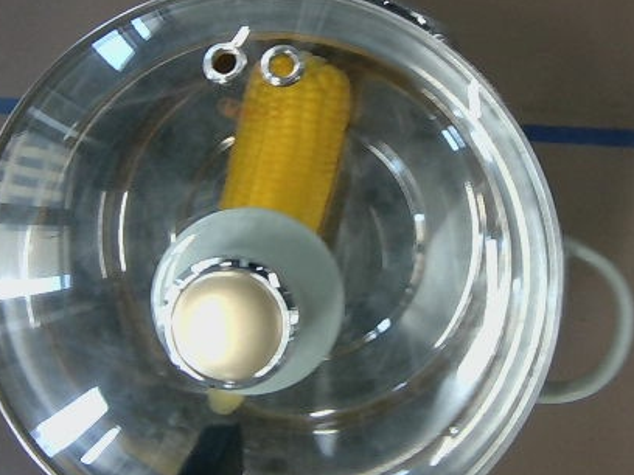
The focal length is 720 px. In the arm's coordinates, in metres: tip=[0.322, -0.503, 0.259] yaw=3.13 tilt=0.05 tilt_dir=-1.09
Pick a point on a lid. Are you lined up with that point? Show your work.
Lid: at (393, 287)
Where the gripper would land: (437, 260)
Gap right in the image ≈ -0.024 m
Gap up in the image ≈ -0.016 m
Image right, in the arm's axes = (cos(yaw), sin(yaw)) = (cos(3.13), sin(3.13)) = (-1.000, 0.012)
Image up, in the arm's axes = (-sin(yaw), cos(yaw)) = (-0.012, -1.000)
Move = gap right × image right + gap up × image up = -0.024 × (-1.000, 0.012) + (-0.016) × (-0.012, -1.000) = (0.024, 0.016) m
New position = tip + move = (0.322, -0.503) + (0.024, 0.016) = (0.346, -0.487) m
Length of the move = √(0.024² + 0.016²) = 0.029 m
Lined up (within 0.02 m)? 0.029 ≥ 0.02, so no
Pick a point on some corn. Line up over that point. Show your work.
Corn: at (291, 129)
Where the gripper would land: (437, 260)
Gap right in the image ≈ -0.067 m
Gap up in the image ≈ 0.068 m
Image right, in the arm's axes = (cos(yaw), sin(yaw)) = (cos(3.13), sin(3.13)) = (-1.000, 0.012)
Image up, in the arm's axes = (-sin(yaw), cos(yaw)) = (-0.012, -1.000)
Move = gap right × image right + gap up × image up = -0.067 × (-1.000, 0.012) + 0.068 × (-0.012, -1.000) = (0.066, -0.069) m
New position = tip + move = (0.322, -0.503) + (0.066, -0.069) = (0.388, -0.572) m
Length of the move = √(0.066² + (-0.069)²) = 0.095 m
Lined up to begin with (within 0.02 m)? 0.095 ≥ 0.02, so no
